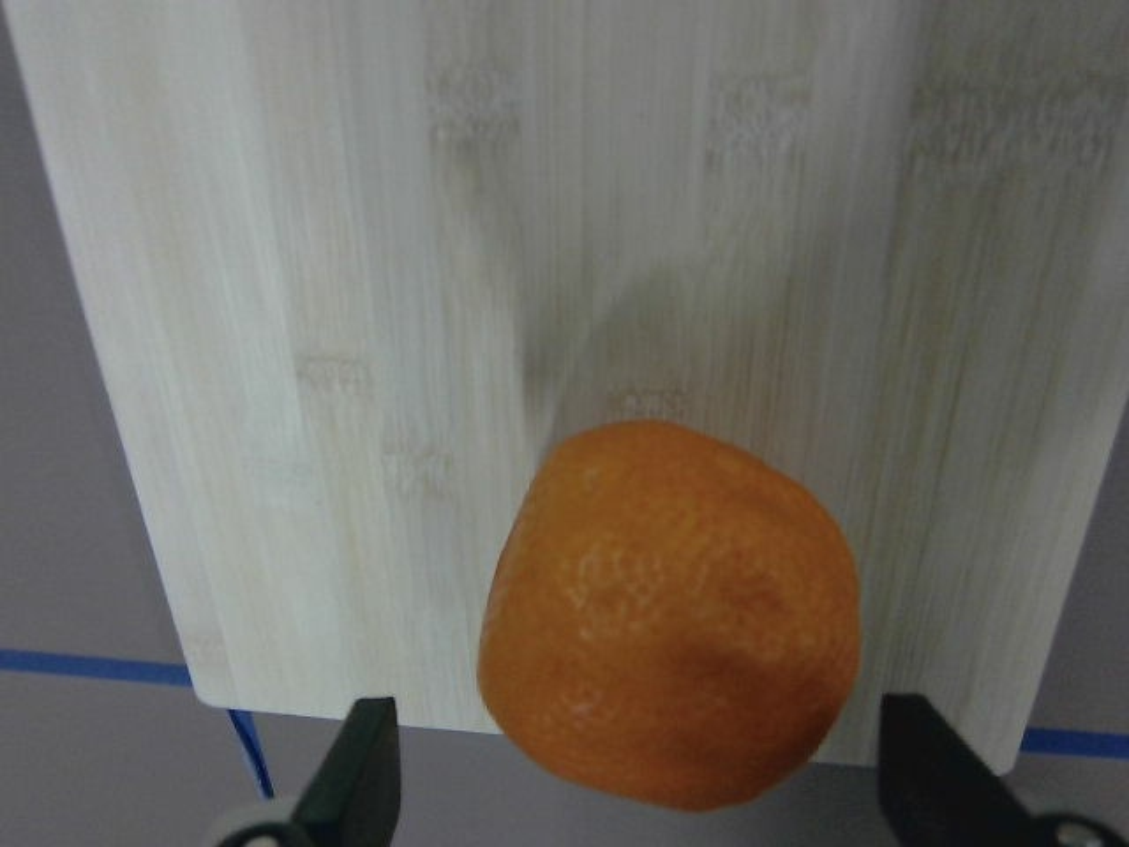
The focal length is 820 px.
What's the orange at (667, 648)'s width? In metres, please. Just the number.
0.069

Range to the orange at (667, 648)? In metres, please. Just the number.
0.136

